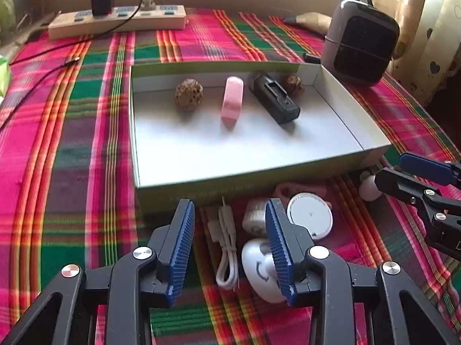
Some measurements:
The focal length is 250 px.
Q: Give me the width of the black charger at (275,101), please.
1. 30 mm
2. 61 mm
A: 1. 30 mm
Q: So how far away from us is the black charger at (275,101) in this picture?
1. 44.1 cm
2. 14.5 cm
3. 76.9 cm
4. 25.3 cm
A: 4. 25.3 cm
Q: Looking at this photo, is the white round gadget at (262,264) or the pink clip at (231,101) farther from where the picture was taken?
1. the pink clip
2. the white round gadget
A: 1. the pink clip
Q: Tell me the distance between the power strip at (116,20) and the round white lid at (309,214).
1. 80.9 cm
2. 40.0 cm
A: 2. 40.0 cm
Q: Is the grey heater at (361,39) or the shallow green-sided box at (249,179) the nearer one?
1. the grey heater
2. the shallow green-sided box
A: 2. the shallow green-sided box
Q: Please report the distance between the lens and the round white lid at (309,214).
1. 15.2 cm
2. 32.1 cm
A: 1. 15.2 cm
